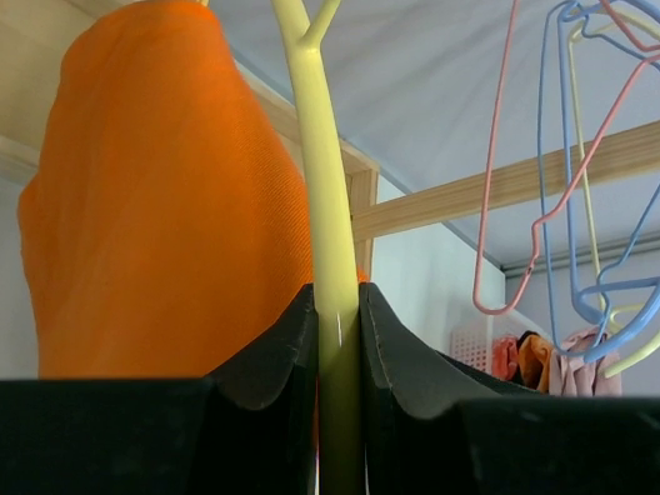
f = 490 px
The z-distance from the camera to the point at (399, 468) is 5.5 centimeters.
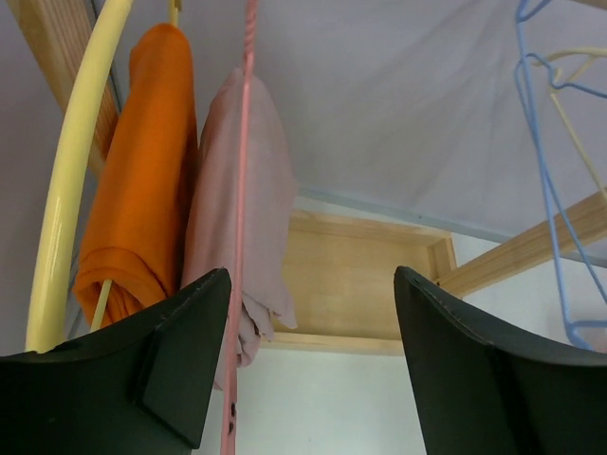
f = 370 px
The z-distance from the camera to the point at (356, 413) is 58.3 centimeters.
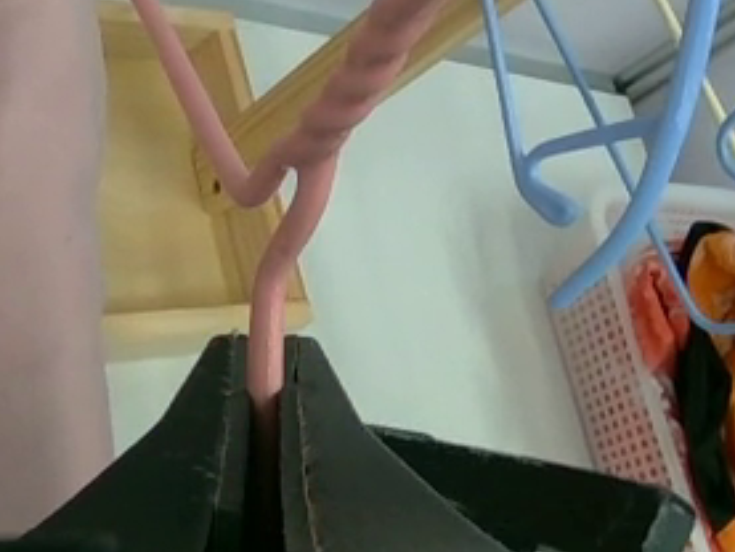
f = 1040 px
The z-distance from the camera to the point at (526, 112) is 99.5 centimeters.
